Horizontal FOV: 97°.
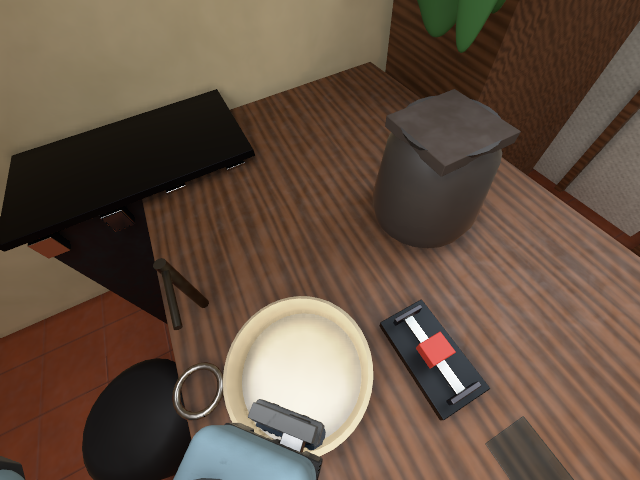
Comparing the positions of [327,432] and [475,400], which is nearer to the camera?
[327,432]

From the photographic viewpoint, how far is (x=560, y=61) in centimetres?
116.3

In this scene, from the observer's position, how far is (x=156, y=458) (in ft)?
3.16

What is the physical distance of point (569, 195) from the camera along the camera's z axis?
201.8 cm

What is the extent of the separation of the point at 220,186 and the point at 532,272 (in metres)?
0.97

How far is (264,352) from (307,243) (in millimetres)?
323

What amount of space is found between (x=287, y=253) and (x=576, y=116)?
6.732 feet

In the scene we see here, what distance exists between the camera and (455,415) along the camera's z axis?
582 mm

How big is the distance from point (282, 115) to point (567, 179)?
1.94 metres

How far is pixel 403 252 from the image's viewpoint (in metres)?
0.80

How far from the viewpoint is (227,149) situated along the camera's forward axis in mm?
1028

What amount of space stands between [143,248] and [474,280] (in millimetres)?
1205

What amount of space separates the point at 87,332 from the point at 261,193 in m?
1.58

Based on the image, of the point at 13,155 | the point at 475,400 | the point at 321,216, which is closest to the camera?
the point at 475,400

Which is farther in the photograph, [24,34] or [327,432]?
[24,34]

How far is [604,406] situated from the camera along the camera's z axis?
572mm

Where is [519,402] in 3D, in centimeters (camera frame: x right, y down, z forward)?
(41.0, 33.4, 58.6)

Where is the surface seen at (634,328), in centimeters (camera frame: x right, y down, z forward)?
(71.5, 20.1, 64.8)

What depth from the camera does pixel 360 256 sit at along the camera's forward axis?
0.80m

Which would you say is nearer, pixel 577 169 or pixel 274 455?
pixel 274 455

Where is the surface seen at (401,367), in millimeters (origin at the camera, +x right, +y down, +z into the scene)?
(182, 285, 638)

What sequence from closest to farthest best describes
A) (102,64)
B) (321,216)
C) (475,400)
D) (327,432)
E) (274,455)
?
(274,455) < (327,432) < (475,400) < (321,216) < (102,64)

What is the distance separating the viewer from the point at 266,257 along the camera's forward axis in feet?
2.70
